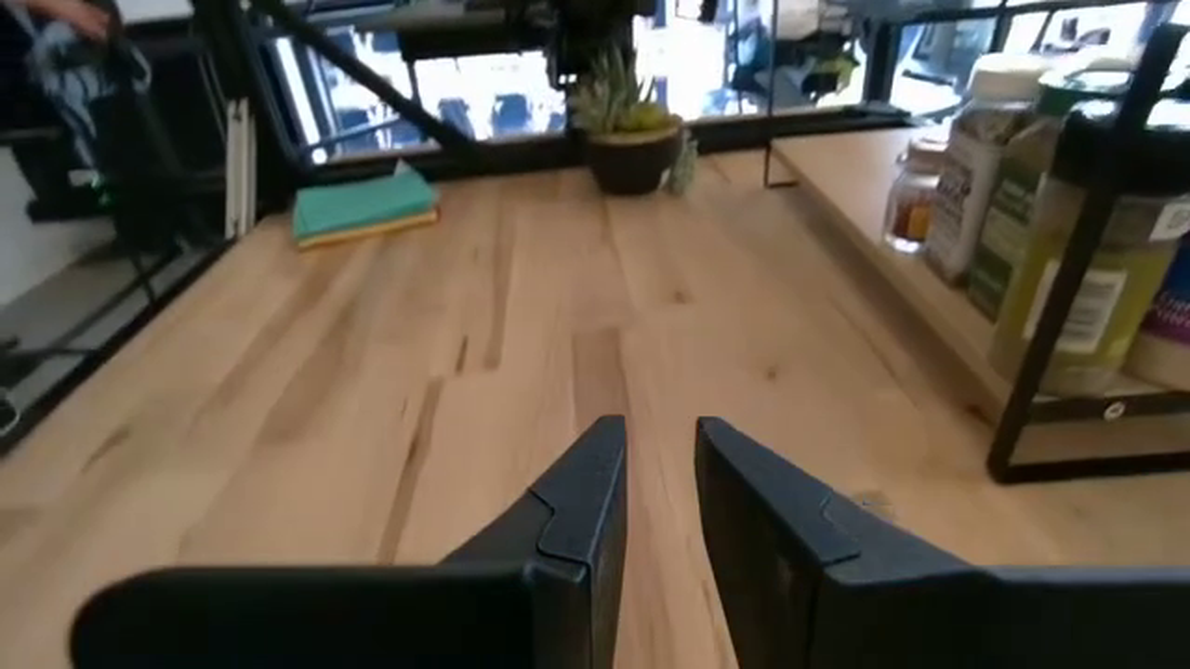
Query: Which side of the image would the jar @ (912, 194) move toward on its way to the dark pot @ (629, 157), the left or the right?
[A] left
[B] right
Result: A
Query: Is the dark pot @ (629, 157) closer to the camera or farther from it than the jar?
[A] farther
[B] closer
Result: A
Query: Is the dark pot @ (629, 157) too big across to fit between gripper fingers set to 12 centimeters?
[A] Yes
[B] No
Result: B
